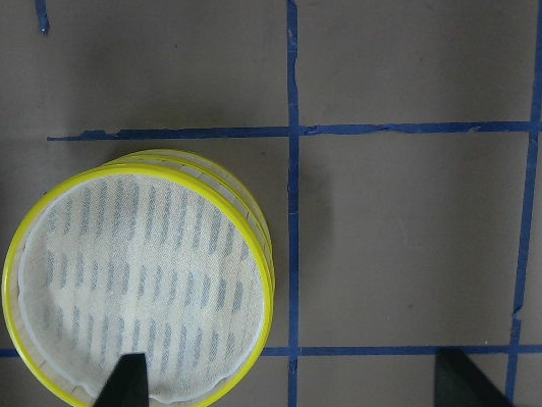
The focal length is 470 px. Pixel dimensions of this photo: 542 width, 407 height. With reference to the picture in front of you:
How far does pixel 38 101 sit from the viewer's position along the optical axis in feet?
1.504

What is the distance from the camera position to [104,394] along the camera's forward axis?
120 millimetres

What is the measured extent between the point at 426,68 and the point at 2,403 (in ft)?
1.905

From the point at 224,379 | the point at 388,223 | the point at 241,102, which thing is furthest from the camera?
the point at 388,223

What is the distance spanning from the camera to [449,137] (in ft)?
1.560

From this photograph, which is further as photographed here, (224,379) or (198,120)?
(198,120)

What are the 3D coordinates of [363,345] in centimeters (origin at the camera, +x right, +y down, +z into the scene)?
(10.0, 15.4, 52.3)

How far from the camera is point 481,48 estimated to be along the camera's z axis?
45.8 centimetres

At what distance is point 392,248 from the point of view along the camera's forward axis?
499 millimetres

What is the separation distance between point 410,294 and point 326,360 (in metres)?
0.116

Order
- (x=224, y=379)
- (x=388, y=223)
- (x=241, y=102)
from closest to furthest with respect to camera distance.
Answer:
1. (x=224, y=379)
2. (x=241, y=102)
3. (x=388, y=223)

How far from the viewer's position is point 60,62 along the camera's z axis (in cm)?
45.1

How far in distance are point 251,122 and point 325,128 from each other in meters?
0.074

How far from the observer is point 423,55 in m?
0.458

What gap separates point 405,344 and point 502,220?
0.165m

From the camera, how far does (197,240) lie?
0.402 metres

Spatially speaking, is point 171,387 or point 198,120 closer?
point 171,387

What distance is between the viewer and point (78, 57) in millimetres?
451

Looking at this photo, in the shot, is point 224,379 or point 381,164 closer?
point 224,379

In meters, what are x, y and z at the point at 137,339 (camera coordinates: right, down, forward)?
(-0.120, 0.121, 0.422)

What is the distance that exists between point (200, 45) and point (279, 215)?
0.186m

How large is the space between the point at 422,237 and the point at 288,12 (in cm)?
26.2

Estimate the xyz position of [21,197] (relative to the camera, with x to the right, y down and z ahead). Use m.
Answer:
(-0.257, -0.006, 0.478)
